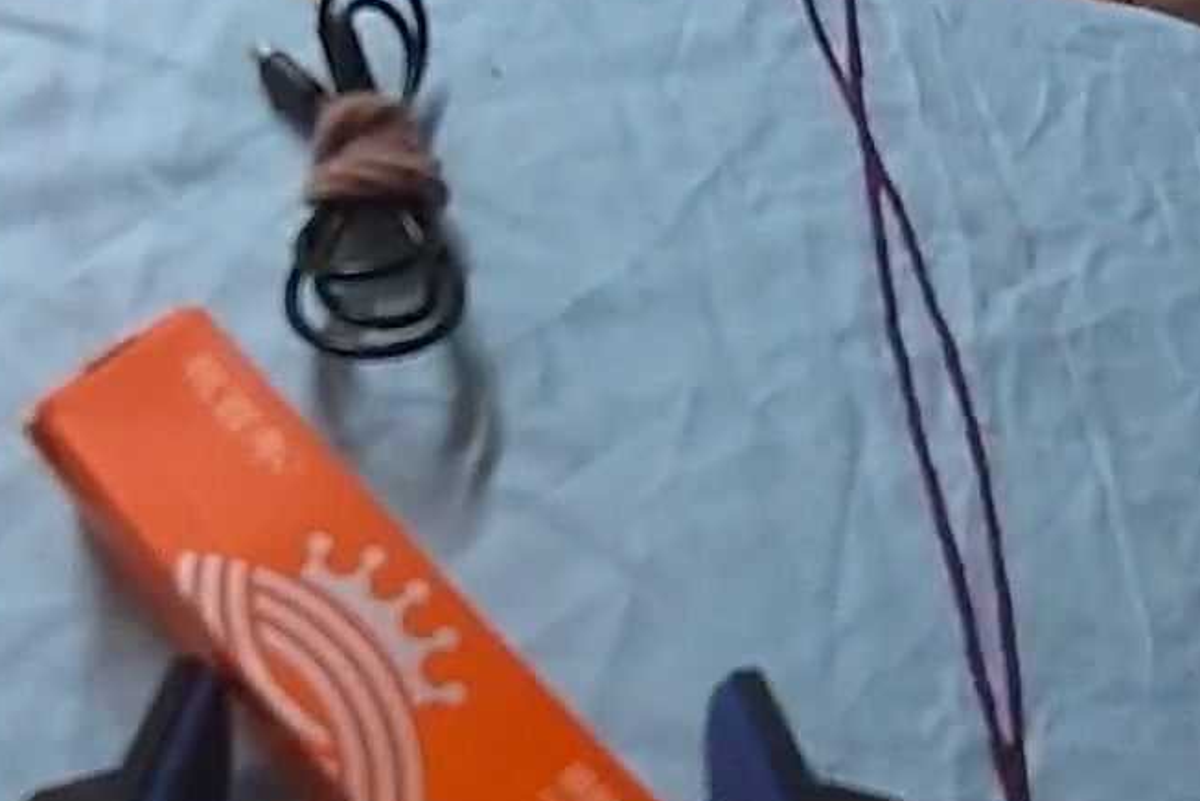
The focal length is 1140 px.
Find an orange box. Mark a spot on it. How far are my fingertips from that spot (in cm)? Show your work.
Where the fingertips would meet: at (461, 726), depth ~ 13.1 cm
Orange box: at (422, 742), depth ~ 11.0 cm
Forward = object depth - fingertip depth = 11.0 - 13.1 = -2.1 cm
Right of the fingertips ~ -0.4 cm
Down from the fingertips ~ -0.4 cm
Distance = sqrt(forward**2 + right**2 + down**2) = sqrt((-2.1)**2 + (-0.4)**2 + (-0.4)**2) = 2.2 cm
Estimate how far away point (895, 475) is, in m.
0.157
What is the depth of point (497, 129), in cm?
18.3
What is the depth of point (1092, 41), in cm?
21.4
